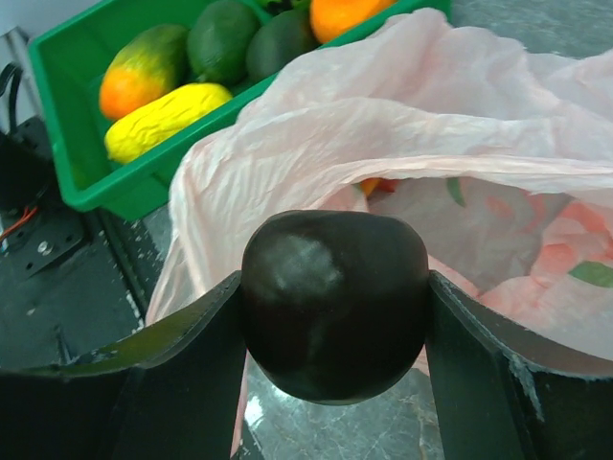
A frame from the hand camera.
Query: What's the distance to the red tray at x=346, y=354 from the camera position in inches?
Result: I can't answer that: there isn't a red tray in the photo.
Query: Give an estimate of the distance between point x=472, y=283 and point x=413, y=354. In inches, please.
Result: Roughly 6.2 inches.
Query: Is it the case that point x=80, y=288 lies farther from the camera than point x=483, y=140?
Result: yes
